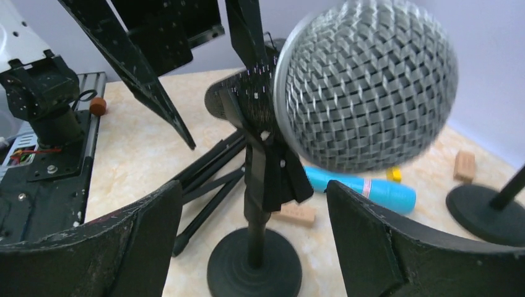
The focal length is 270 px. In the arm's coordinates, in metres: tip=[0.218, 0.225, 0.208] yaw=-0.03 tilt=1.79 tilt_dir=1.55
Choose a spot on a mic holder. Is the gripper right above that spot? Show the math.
Mic holder: at (485, 210)
Where the gripper would land: (254, 210)
Gap right in the image: about 0.337 m
Gap up in the image: about 0.141 m
Image right, in the arm's axes = (cos(yaw), sin(yaw)) = (cos(-0.03), sin(-0.03)) = (1.000, -0.030)
Image up, in the arm's axes = (-sin(yaw), cos(yaw)) = (0.030, 1.000)
Move = gap right * image right + gap up * image up = 0.337 * (1.000, -0.030) + 0.141 * (0.030, 1.000) = (0.341, 0.131) m
Goal = tip + move = (0.218, 0.225) + (0.341, 0.131) = (0.559, 0.356) m
Distance to move = sqrt(0.341^2 + 0.131^2) = 0.365 m
Lined up (within 0.02 m)? 0.365 >= 0.02, so no
